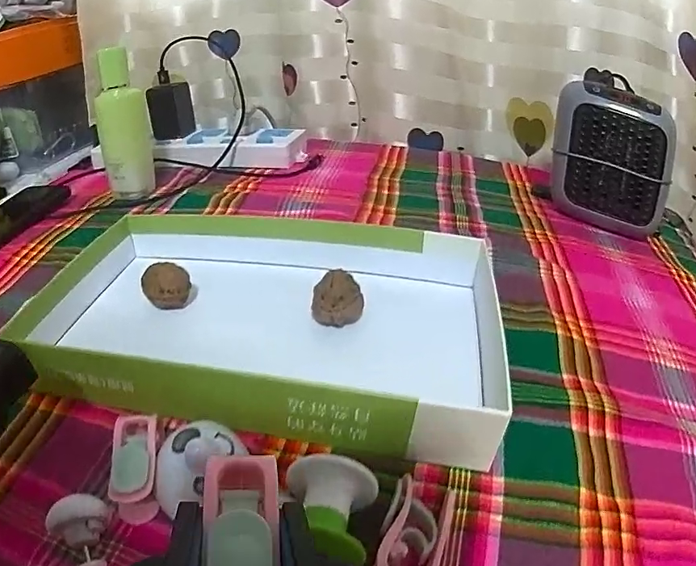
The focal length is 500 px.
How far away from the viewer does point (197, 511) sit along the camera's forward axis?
9.9 cm

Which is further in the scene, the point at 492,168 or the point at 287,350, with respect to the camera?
the point at 492,168

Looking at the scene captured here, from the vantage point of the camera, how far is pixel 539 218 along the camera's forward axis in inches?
17.28

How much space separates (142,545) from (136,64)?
0.677m

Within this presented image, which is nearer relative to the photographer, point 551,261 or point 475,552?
point 475,552

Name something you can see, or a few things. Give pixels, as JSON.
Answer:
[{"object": "white panda-faced toy", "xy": [198, 467]}]

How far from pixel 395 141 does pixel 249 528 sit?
0.575m

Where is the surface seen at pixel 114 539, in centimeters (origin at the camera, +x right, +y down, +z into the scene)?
(-8.7, 9.7, 15.5)

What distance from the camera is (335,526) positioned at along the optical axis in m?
0.145

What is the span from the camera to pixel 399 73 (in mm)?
582

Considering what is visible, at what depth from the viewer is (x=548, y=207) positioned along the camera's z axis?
0.467 metres

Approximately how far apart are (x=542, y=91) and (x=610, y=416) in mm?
467

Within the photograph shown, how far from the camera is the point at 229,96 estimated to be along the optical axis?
0.661m

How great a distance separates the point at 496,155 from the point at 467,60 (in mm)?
128

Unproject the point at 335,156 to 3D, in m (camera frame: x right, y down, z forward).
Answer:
(-0.009, -0.144, 0.555)

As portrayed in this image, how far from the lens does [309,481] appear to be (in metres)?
0.161

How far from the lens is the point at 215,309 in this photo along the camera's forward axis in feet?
0.936
